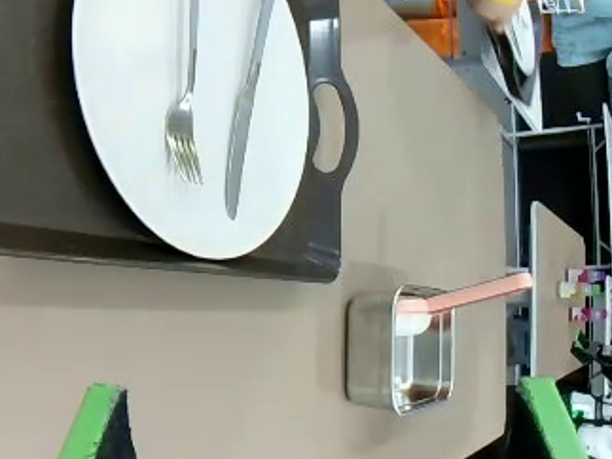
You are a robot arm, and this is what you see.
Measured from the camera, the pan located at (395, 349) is 633mm away.
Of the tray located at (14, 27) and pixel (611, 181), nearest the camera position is the tray located at (14, 27).
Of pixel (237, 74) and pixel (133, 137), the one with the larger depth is pixel (237, 74).
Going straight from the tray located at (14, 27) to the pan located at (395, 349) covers 439mm.
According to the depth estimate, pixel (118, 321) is 408mm from the camera.
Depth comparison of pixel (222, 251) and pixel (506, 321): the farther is pixel (506, 321).
